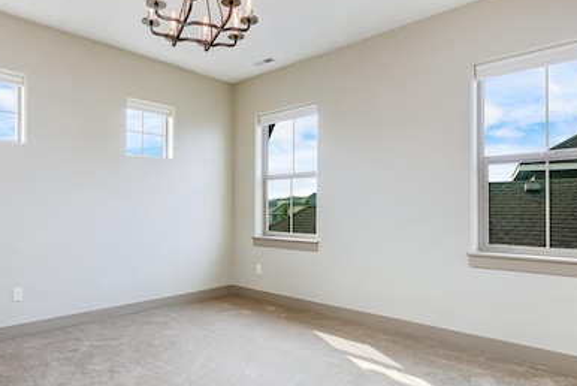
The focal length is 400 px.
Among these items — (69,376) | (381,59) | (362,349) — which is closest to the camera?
(69,376)

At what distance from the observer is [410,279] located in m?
3.84

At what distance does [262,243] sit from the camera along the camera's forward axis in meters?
5.02

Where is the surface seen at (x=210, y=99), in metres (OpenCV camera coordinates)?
(-1.03, -1.20, 5.14)

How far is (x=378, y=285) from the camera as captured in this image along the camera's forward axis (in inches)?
159

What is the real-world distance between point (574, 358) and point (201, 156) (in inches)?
158

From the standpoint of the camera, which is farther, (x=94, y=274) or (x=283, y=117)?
(x=283, y=117)

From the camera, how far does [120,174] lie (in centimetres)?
412

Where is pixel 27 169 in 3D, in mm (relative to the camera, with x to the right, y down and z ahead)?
(-2367, -211, 3390)

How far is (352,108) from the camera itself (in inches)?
169

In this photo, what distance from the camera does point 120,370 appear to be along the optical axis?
2.73 metres

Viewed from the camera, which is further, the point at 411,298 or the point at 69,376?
the point at 411,298

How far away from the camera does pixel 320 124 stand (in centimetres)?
456

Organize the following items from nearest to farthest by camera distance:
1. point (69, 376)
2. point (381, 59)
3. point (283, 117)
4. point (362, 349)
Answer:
point (69, 376)
point (362, 349)
point (381, 59)
point (283, 117)

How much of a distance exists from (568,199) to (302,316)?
8.31 ft

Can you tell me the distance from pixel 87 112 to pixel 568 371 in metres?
4.53

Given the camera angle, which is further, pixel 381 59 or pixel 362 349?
pixel 381 59

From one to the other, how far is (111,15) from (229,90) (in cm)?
215

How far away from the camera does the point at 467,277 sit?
11.6ft

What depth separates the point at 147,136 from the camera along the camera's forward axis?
447cm

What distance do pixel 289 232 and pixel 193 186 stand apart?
4.31 feet

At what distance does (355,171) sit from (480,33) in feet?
5.13

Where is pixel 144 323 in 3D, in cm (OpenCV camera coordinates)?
(-144, 130, 382)
